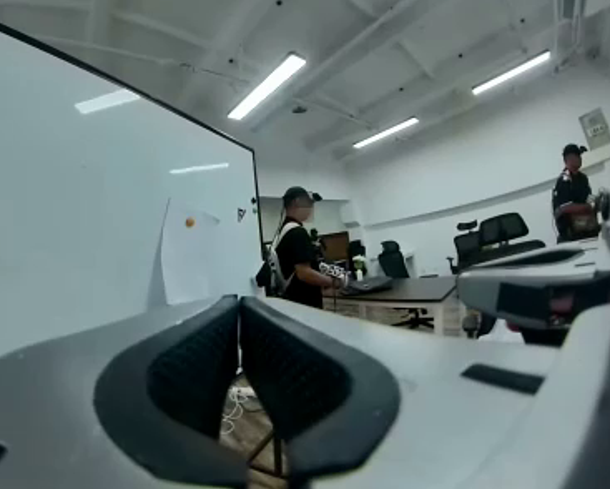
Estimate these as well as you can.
Any idea how far the paper at (191, 256) is from point (220, 137), in millimetres? Return JSON.
Answer:
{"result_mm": 509}
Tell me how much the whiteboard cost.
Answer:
I can't tell the whiteboard's price from the photo.
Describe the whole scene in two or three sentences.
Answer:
Two people in dark caps and dark tops stand in a white-walled room with long ceiling lights, desks and black office chairs. A large whiteboard with a sheet of paper on it fills the left side. The dark-edged jaws of a gripper take up the foreground.
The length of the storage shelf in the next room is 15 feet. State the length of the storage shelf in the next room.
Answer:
The storage shelf in the next room is 15 feet long.
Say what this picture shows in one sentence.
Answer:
It shows a view past a gripper's jaws into a bright workspace where two people in caps stand among desks and office chairs.
